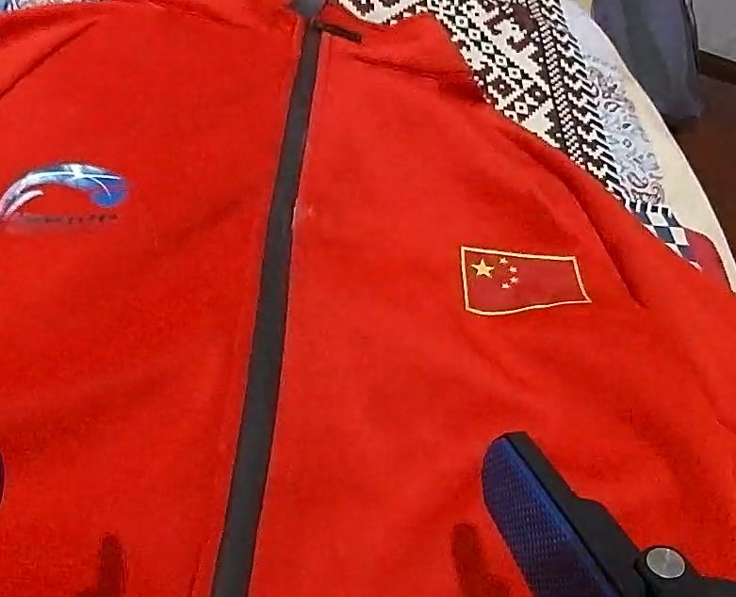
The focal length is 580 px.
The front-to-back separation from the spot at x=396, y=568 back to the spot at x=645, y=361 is 62 millimeters.
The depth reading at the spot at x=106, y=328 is 187 millimeters.
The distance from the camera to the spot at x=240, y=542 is 159 millimeters.
